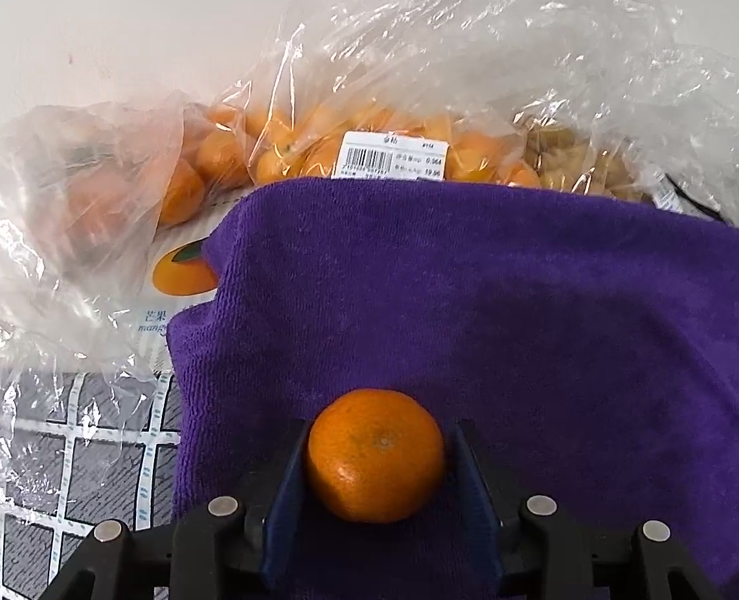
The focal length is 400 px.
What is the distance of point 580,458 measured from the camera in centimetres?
12.2

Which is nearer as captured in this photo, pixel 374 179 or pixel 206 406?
pixel 206 406

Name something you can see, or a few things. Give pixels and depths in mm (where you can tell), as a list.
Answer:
- grey checked sheet (30,557)
- mandarin (377,456): 95 mm
- purple towel (518,301): 168 mm

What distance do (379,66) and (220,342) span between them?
18.4cm

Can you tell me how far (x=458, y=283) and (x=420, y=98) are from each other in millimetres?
123

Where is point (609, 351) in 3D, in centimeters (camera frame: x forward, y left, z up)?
(15.2, -10.5, -2.1)

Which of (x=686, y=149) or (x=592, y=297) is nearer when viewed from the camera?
(x=592, y=297)

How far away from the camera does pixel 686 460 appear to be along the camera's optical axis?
0.117 m

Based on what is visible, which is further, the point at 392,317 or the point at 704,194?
the point at 704,194

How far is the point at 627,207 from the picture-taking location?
0.560 ft

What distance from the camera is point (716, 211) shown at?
18.8cm

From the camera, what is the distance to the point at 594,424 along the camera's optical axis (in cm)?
13.1

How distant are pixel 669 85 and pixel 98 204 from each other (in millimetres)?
360

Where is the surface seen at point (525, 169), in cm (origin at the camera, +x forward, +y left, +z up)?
(20.5, -8.7, 7.4)

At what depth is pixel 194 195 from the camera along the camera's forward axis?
21.2 cm

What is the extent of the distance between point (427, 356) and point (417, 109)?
0.493ft

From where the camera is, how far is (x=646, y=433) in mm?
127

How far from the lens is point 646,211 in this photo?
17.1cm
